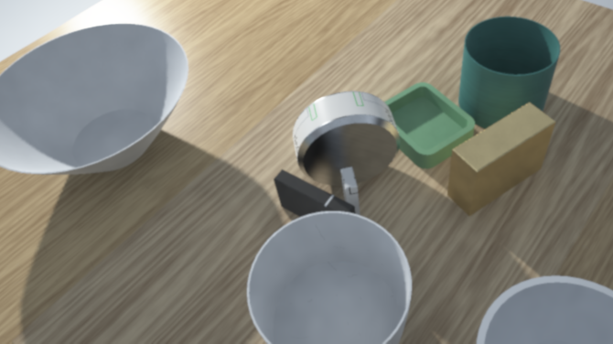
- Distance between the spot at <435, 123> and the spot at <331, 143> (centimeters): 12 cm
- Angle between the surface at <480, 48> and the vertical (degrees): 0°
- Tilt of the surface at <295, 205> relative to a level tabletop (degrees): 90°
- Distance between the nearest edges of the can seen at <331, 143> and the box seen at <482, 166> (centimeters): 4 cm
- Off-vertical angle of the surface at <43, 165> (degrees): 39°
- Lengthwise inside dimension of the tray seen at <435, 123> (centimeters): 6 cm
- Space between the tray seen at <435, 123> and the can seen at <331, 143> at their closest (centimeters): 1 cm
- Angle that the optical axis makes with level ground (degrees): 52°
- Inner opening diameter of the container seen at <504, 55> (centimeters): 8 cm
